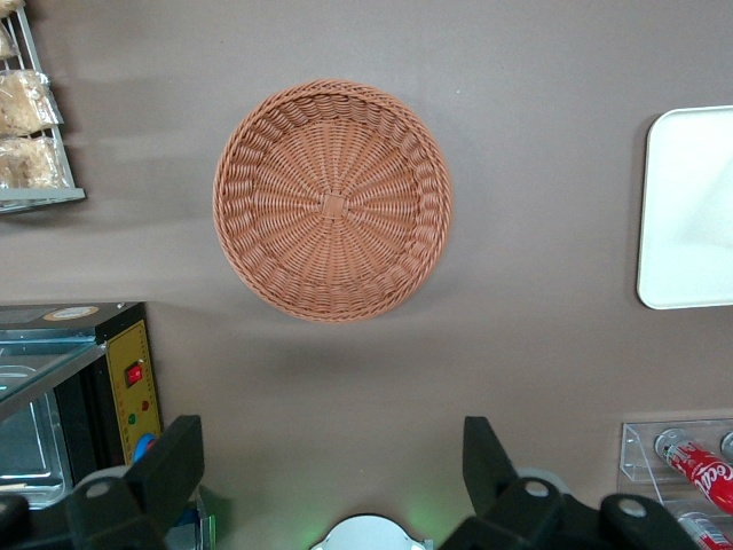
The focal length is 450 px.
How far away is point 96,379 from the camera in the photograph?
0.51 meters

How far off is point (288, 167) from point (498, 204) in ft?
0.93

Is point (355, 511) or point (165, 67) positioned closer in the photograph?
point (165, 67)

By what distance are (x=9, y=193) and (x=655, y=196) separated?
0.79 metres

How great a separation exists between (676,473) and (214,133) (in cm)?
83.9

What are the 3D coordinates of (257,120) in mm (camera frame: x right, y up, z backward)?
(-133, 189, -522)

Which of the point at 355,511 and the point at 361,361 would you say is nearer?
the point at 361,361

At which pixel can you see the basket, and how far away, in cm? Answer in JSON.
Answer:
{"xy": [331, 201], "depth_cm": 58.3}

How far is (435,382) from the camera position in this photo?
652mm

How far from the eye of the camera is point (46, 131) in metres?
0.56

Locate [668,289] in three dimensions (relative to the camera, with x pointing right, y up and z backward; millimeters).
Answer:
(418, -12, -618)

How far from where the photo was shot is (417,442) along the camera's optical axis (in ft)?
2.21

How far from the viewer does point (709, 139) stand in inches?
22.63

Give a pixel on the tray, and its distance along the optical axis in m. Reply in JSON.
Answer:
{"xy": [688, 206], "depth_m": 0.594}

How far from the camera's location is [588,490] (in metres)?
0.69

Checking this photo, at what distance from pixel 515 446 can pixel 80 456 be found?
588 mm

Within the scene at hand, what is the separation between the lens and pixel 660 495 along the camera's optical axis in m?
0.69

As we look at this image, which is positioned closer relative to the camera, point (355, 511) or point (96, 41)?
point (96, 41)

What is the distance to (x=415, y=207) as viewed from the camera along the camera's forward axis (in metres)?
0.58
